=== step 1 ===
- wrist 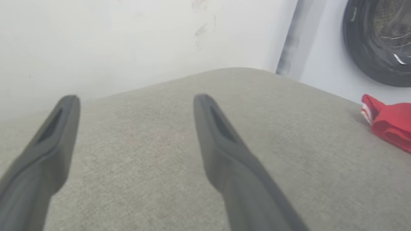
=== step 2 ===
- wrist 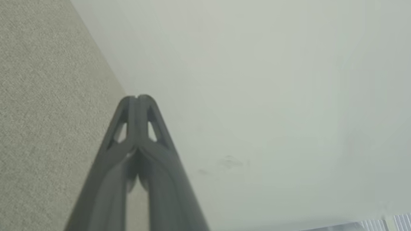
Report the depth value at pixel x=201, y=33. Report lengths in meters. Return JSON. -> {"result_m": 0.623}
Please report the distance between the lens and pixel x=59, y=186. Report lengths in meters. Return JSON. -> {"result_m": 0.222}
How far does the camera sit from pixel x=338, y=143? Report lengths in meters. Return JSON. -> {"result_m": 0.886}
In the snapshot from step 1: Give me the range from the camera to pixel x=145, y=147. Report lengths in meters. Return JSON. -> {"result_m": 0.281}
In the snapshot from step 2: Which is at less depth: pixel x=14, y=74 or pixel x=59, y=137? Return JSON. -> {"result": "pixel x=14, y=74"}
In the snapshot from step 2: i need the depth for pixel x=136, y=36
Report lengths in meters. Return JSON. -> {"result_m": 0.610}
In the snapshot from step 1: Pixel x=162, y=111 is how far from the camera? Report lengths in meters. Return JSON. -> {"result_m": 0.360}
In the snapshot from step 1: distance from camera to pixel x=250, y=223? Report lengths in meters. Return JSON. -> {"result_m": 0.068}
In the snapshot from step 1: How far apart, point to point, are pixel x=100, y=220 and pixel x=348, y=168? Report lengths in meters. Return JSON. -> {"result_m": 0.250}
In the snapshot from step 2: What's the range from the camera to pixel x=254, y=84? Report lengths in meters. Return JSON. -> {"result_m": 0.728}
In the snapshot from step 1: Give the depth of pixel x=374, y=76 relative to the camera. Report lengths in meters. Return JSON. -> {"result_m": 1.020}
